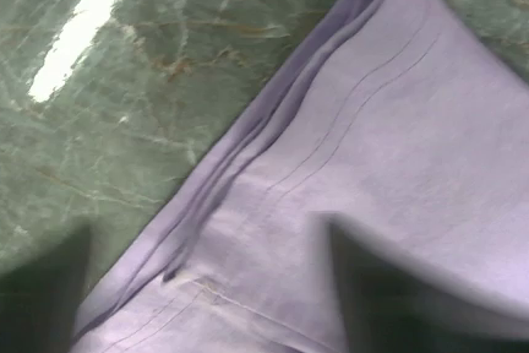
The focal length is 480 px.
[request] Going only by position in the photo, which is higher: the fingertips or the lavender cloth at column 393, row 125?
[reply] the lavender cloth at column 393, row 125
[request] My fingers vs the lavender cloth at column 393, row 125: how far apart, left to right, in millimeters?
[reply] right: 66
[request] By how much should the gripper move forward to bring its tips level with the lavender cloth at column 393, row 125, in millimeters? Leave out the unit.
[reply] 40
